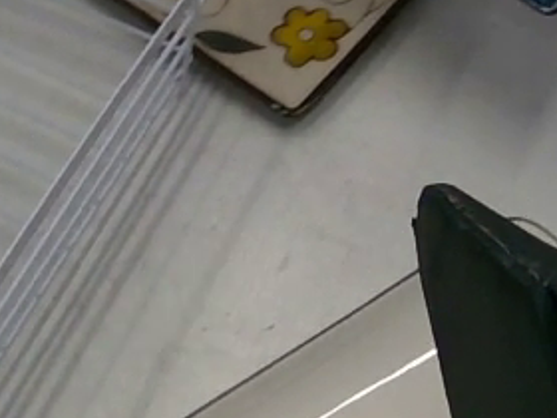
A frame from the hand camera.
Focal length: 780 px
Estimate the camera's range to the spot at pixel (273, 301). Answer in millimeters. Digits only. 426
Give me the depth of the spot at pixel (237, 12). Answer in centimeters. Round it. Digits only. 49
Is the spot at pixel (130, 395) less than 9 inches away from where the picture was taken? no
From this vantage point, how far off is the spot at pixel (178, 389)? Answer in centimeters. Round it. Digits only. 40
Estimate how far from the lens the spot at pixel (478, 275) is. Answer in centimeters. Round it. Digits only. 12
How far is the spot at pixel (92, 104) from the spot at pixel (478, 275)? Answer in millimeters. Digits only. 392
